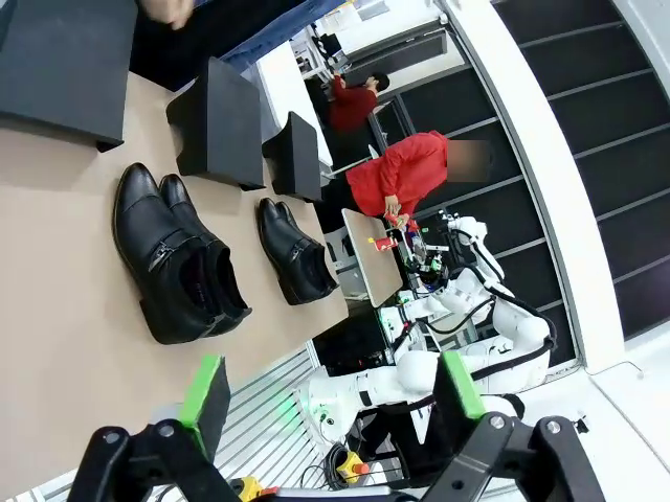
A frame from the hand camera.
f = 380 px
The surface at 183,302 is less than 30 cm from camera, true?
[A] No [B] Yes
A
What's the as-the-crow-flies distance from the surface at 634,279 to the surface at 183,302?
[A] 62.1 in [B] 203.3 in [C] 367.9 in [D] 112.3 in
B
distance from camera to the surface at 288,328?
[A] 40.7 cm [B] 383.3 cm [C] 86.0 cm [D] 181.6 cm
C
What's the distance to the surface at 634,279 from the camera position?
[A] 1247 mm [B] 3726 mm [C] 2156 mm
B
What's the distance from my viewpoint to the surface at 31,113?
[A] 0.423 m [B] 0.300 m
B
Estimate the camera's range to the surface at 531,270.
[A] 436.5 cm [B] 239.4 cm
A
